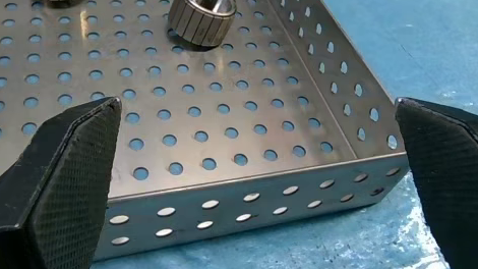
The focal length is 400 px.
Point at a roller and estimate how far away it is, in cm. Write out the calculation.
Pixel: (201, 13)
Edge pixels: (172, 0), (229, 28)
Apparent size = sqrt((229 - 172)^2 + (28 - 0)^2) = 64 px
Physical size: about 3.5 cm
Distance = focal length * physical size / apparent size = 400 * 3.5 / 64 = 21.9 cm
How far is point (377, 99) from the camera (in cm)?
17.8
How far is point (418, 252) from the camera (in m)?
0.166
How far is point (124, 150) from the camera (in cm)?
17.6
